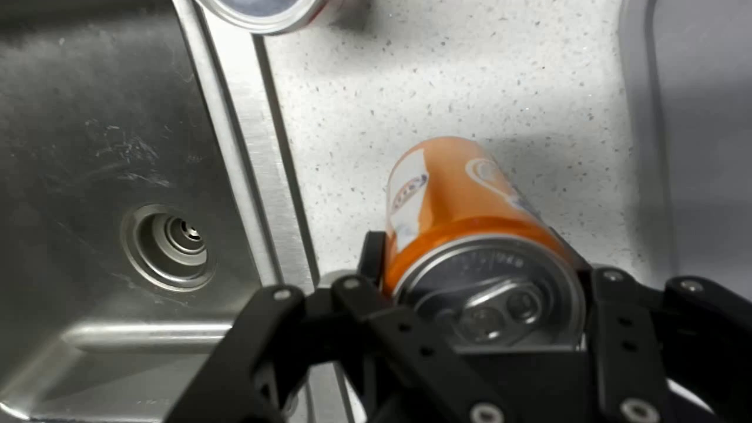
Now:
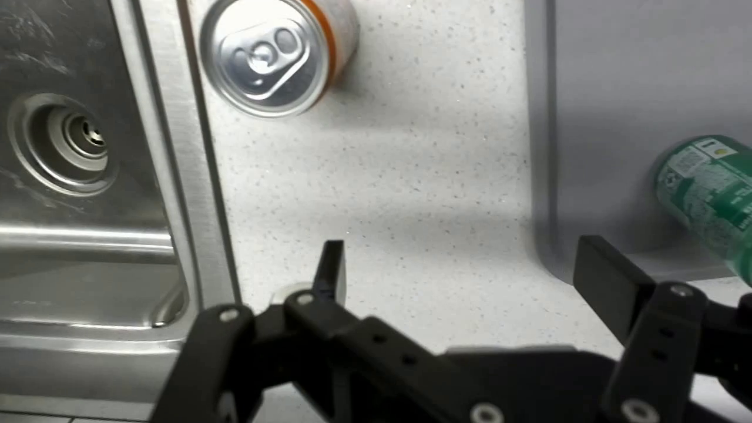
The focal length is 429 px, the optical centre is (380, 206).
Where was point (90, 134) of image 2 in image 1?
[188, 231]
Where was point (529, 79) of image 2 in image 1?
[644, 176]
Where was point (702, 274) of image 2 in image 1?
out of view
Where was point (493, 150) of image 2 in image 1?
[606, 245]
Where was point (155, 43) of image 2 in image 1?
[262, 179]
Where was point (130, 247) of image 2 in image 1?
hidden
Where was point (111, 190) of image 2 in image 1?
[211, 284]
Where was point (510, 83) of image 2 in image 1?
[621, 180]
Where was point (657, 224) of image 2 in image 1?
out of view
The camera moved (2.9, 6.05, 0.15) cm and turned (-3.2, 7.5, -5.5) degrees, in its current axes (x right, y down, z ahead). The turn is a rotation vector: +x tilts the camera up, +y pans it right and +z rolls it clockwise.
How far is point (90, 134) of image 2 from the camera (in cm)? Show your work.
Same point in image 1: (188, 231)
Lens distortion: small
Without the rotation = (188, 231) rotated by (3.2, -7.5, 5.5) degrees = (116, 185)
Disparity in y = 185 - 134 = 51 px
Pixels from centre = 185 - 206 = -21 px
Depth = (focal length · move down - pixels from centre · move ahead) / disparity = (429 · 6.05 - (-21) · 0.15) / 51 = (2595.45 - (-3.15)) / 51 = 2598.6 / 51 = 51.0 cm
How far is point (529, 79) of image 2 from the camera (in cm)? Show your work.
Same point in image 1: (644, 176)
Lens distortion: small
Without the rotation = (644, 176) rotated by (3.2, -7.5, 5.5) degrees = (575, 176)
Disparity in y = 176 - 79 = 97 px
Pixels from centre = 176 - 206 = -30 px
Depth = (focal length · move down - pixels from centre · move ahead) / disparity = (429 · 6.05 - (-30) · 0.15) / 97 = (2595.45 - (-4.5)) / 97 = 2599.95 / 97 = 26.8 cm
